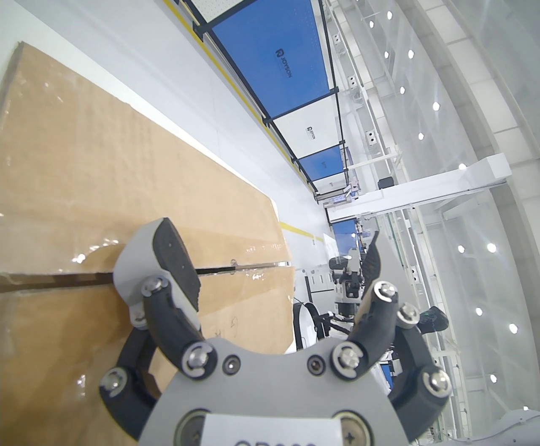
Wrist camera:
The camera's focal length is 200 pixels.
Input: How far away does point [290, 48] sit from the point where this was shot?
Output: Roughly 2.073 meters.
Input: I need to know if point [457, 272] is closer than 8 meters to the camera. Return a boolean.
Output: True
